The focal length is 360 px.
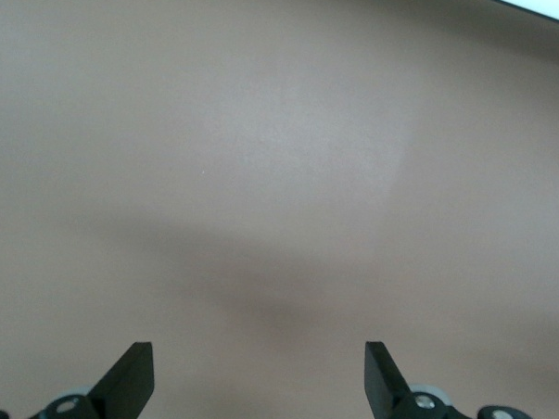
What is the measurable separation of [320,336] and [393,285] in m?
0.134

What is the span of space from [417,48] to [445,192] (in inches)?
8.32

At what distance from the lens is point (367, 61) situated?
20.13 inches

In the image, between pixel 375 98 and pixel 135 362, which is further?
pixel 375 98

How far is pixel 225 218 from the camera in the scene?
0.523 metres

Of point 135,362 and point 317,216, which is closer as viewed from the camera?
point 135,362

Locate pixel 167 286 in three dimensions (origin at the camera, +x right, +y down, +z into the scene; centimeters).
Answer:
(-16.5, 11.4, 52.8)

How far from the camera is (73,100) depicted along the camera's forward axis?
0.504 meters

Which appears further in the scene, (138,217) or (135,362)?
(138,217)

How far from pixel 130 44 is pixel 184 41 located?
75 millimetres

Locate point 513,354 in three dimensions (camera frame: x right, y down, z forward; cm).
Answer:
(36.6, 22.7, 55.1)

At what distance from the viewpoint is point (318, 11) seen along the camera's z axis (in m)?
0.504

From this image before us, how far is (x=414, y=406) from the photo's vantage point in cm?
10.1

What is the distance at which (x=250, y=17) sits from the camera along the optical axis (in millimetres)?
502

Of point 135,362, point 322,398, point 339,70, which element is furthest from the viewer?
point 322,398

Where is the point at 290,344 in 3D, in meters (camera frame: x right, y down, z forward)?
(0.017, 0.204, 0.540)

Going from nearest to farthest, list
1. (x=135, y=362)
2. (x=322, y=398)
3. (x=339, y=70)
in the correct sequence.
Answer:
(x=135, y=362) < (x=339, y=70) < (x=322, y=398)

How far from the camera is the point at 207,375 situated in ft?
1.773

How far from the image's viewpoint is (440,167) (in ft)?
1.725

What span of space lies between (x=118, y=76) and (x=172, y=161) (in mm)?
139

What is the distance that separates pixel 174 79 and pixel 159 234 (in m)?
0.221

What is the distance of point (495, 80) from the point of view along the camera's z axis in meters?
0.518

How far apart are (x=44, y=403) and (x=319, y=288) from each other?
44.4cm
